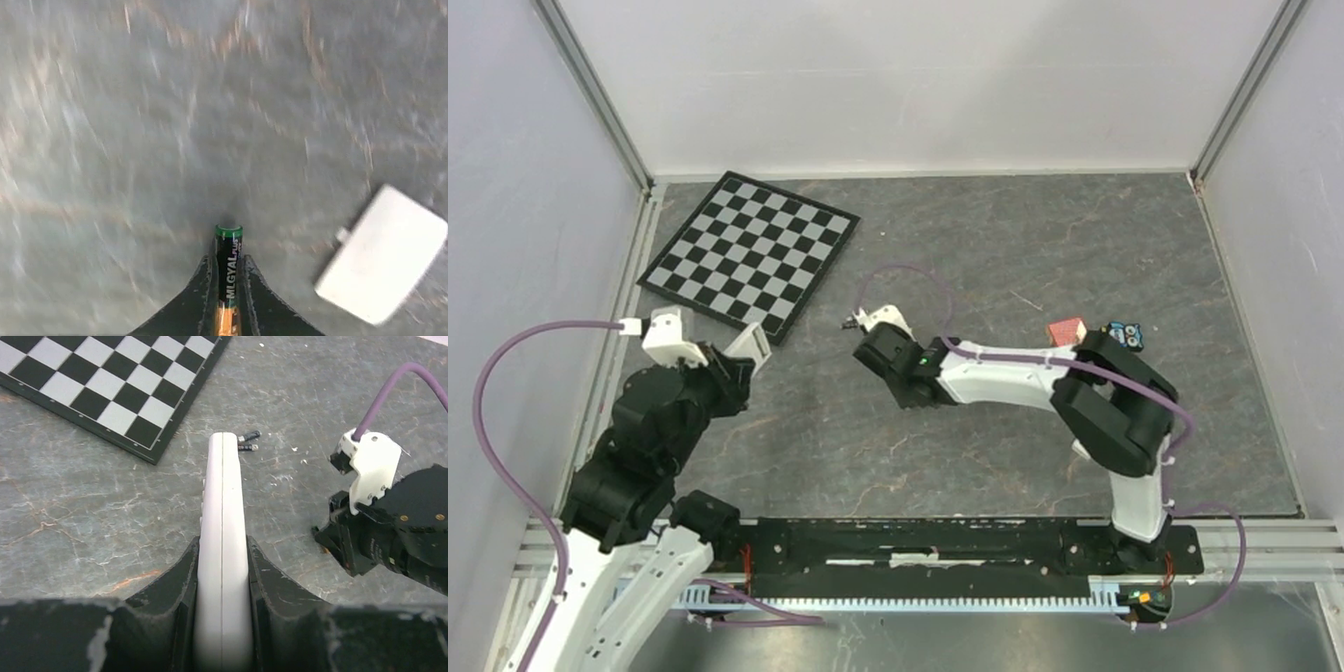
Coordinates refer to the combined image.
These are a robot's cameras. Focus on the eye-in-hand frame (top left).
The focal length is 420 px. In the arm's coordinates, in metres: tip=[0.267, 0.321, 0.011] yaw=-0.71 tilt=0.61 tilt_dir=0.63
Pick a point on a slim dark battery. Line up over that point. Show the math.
Slim dark battery: pixel (228, 263)
Going straight down, the gripper lands at: (226, 257)
Gap right in the image ≈ -0.001 m
Gap up in the image ≈ 0.006 m
Image right, in the arm's axes = (cos(yaw), sin(yaw)) = (cos(-0.71), sin(-0.71)) = (0.758, -0.652)
Image up, in the arm's axes = (-sin(yaw), cos(yaw)) = (0.652, 0.758)
Move = gap right · image right + gap up · image up = -0.001 · (0.758, -0.652) + 0.006 · (0.652, 0.758) = (0.003, 0.005) m
Goal = tip + move = (0.267, 0.321) + (0.003, 0.005) = (0.270, 0.326) m
Distance to move = √(0.003² + 0.005²) = 0.006 m
Lined up before the move (within 0.02 m)? 0.006 < 0.02, so yes
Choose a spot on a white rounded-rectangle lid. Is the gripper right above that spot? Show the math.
White rounded-rectangle lid: pixel (382, 267)
Going straight down, the gripper lands at: (226, 257)
Gap right in the image ≈ 0.061 m
Gap up in the image ≈ -0.006 m
Image right, in the arm's axes = (cos(yaw), sin(yaw)) = (cos(-0.71), sin(-0.71)) = (0.758, -0.652)
Image up, in the arm's axes = (-sin(yaw), cos(yaw)) = (0.652, 0.758)
Move = gap right · image right + gap up · image up = 0.061 · (0.758, -0.652) + (-0.006) · (0.652, 0.758) = (0.042, -0.044) m
Goal = tip + move = (0.267, 0.321) + (0.042, -0.044) = (0.309, 0.277) m
Distance to move = √(0.042² + (-0.044)²) = 0.061 m
Lined up (within 0.02 m)? 0.061 ≥ 0.02, so no
